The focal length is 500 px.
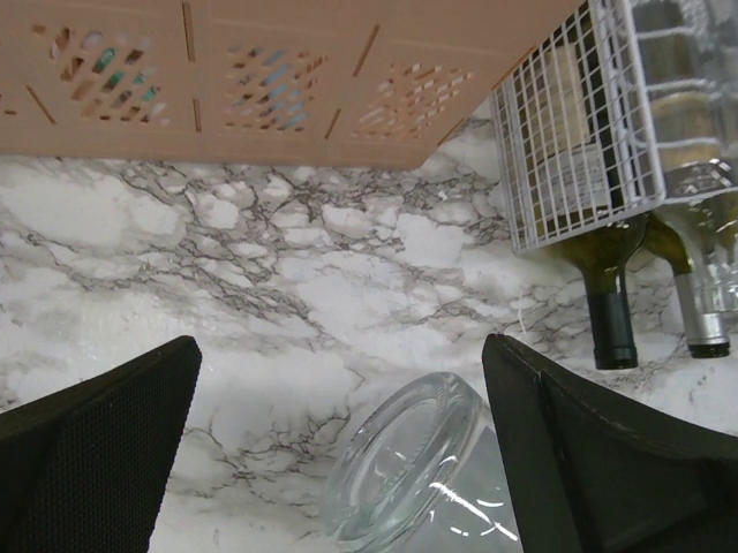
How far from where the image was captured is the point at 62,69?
9.31 inches

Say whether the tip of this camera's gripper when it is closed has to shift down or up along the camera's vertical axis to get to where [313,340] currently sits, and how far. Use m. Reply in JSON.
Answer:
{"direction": "down", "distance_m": 0.025}

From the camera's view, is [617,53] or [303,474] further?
[303,474]

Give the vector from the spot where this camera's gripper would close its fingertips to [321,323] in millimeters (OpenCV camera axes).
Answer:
(-26, 13, 209)

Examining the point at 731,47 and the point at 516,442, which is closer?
the point at 516,442

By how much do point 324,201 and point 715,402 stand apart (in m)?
0.391

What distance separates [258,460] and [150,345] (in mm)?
105

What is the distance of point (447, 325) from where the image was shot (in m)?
0.385

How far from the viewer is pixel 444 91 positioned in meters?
0.282

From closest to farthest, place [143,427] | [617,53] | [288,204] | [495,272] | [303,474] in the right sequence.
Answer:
[143,427] < [617,53] < [303,474] < [288,204] < [495,272]

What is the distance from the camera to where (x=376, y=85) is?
270mm

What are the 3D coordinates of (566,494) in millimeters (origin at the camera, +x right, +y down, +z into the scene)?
(37, 41, 93)

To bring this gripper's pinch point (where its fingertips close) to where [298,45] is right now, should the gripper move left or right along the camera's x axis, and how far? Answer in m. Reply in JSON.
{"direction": "left", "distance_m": 0.024}

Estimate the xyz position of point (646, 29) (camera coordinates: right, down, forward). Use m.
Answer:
(0.185, -0.165, 0.334)

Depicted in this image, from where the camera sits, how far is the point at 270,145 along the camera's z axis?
1.099 feet

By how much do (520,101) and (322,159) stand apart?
0.166m

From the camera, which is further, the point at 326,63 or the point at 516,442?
the point at 326,63

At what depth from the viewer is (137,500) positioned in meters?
0.106

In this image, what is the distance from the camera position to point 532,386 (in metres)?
0.111

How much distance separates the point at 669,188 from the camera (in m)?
0.300

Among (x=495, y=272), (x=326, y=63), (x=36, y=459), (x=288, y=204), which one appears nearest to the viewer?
(x=36, y=459)

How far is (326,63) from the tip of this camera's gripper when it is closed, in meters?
0.159

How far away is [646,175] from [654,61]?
0.110 m

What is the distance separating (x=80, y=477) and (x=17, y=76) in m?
0.237

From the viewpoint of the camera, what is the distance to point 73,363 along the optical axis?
31.0 cm

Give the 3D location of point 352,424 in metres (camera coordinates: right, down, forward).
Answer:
(-0.012, 0.105, 0.353)

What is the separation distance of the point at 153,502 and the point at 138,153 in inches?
10.79
